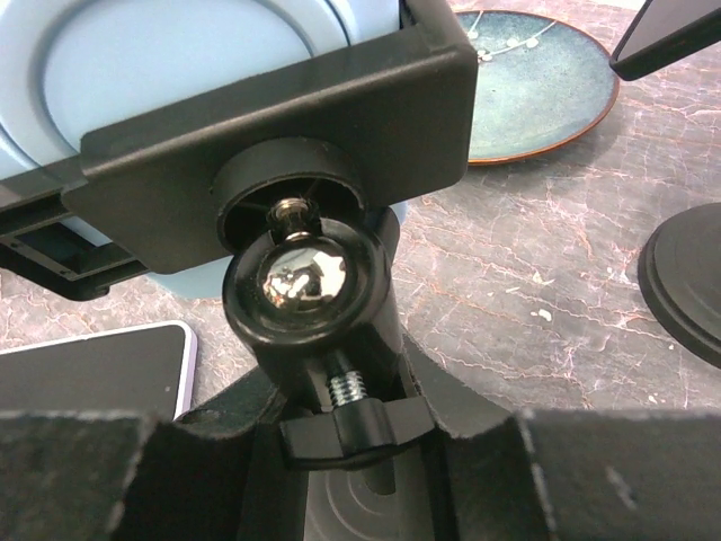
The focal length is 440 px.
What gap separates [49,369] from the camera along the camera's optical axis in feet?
0.85

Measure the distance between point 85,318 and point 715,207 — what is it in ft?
1.32

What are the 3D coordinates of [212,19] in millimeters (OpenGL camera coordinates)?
(-22, 39, -67)

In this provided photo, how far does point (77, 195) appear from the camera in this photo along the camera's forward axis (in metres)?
0.07

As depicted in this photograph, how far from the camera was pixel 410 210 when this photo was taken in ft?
1.01

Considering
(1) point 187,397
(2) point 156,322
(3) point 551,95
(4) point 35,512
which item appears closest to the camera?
(4) point 35,512

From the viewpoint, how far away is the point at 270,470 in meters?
0.07

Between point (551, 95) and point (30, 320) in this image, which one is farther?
point (551, 95)

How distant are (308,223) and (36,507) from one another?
2.04 inches

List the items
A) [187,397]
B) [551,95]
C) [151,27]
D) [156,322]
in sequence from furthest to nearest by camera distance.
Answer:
[551,95] → [156,322] → [187,397] → [151,27]

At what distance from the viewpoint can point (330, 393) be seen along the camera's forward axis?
71mm

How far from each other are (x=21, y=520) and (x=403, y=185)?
7.8 cm

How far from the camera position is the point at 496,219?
0.964ft

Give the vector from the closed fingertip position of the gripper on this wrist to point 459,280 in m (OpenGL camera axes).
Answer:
(0.063, 0.016, -0.121)

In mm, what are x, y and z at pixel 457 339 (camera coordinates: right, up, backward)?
(56, -38, -246)

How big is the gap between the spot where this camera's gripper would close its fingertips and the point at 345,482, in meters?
0.10

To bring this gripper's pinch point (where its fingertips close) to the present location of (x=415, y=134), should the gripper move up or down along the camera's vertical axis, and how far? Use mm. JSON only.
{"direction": "up", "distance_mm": 46}

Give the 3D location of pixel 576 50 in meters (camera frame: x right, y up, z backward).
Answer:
(0.179, 0.182, -0.358)

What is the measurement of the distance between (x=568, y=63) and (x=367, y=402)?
1.268 ft

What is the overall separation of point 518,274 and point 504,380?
69 millimetres

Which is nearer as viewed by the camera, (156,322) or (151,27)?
(151,27)

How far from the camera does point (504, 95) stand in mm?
356

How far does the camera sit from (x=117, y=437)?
0.110 feet

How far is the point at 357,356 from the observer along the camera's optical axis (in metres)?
0.07

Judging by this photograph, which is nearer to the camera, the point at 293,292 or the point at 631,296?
the point at 293,292

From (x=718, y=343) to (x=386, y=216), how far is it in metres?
0.21

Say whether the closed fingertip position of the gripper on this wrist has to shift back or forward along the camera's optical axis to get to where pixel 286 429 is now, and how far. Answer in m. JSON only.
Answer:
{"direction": "back", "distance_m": 0.078}
